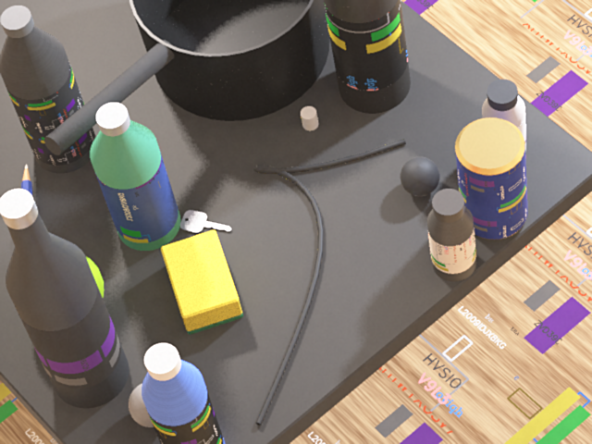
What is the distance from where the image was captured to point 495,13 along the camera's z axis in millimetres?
2866

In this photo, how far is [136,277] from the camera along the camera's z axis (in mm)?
1933

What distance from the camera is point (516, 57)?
9.241 ft

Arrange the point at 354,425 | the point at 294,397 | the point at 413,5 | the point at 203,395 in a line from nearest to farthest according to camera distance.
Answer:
the point at 203,395
the point at 294,397
the point at 354,425
the point at 413,5

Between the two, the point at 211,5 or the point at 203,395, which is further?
the point at 211,5

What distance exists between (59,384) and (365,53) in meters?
0.447

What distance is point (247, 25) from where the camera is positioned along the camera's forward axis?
6.853 feet

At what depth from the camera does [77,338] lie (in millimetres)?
1752

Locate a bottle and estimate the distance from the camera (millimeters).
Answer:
(62,308), 1707 millimeters

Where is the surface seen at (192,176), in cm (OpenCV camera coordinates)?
(-10.7, -4.7, 199.3)

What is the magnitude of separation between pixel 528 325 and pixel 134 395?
2.910ft

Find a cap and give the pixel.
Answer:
(309, 118)

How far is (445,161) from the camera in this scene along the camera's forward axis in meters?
1.964

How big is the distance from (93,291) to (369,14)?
391 mm

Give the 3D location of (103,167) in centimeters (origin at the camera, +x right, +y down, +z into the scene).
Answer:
(-18.4, -5.2, 184.3)

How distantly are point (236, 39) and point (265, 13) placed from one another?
0.148 feet

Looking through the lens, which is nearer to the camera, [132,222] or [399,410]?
[132,222]

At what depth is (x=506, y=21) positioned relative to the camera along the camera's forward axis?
2.855 metres

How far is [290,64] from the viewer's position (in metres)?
1.978
